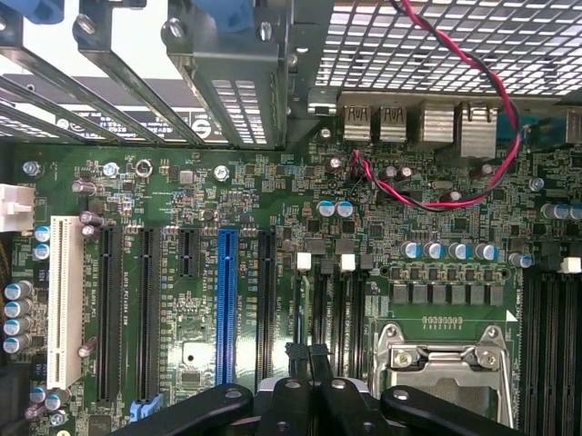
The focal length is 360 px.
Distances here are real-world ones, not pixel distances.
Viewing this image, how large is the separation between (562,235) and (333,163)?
0.137m

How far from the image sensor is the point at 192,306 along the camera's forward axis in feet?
0.631

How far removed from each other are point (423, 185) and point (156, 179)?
14.4cm

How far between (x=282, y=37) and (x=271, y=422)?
8.8cm

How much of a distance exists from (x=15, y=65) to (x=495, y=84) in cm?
12.6

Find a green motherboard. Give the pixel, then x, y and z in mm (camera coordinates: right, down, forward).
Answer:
[182, 300], at (-58, 42, 192)

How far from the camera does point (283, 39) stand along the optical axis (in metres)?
0.084

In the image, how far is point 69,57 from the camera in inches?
3.51

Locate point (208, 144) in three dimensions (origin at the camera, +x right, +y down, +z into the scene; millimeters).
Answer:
(-43, -41, 188)

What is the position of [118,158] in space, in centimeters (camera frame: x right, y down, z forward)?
(-9.2, -3.4, 19.1)

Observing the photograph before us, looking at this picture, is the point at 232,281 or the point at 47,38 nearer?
the point at 47,38

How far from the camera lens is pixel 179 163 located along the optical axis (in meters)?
0.192

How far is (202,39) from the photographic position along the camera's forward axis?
0.270 feet

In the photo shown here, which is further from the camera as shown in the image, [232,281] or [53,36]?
[232,281]

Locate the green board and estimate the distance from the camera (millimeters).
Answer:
[163, 191], 192 millimeters

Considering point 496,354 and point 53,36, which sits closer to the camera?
point 53,36

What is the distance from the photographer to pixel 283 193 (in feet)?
0.635

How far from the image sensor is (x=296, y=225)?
19.4 cm

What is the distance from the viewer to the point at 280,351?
7.60 inches
